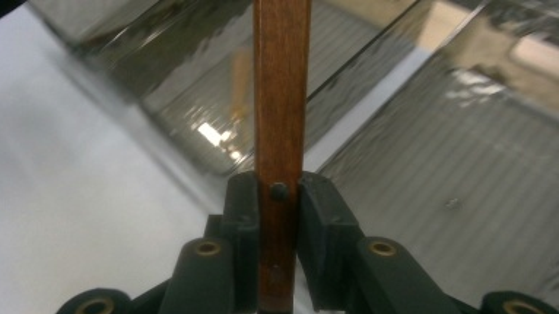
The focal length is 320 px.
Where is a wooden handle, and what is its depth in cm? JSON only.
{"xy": [280, 15], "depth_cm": 7.5}
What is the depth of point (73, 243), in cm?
28.8
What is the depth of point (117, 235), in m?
0.285
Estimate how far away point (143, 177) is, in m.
0.307
